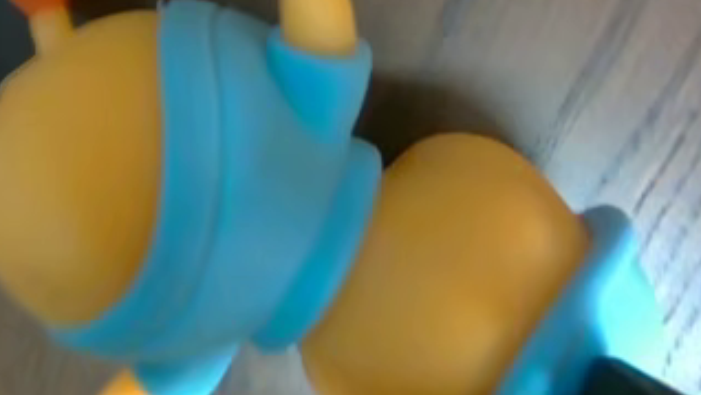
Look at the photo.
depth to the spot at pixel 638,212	14 centimetres
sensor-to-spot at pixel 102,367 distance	13 centimetres
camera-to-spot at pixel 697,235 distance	14 centimetres
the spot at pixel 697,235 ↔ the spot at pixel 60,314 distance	11 centimetres
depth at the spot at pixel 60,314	9 centimetres
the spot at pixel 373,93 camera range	12 centimetres
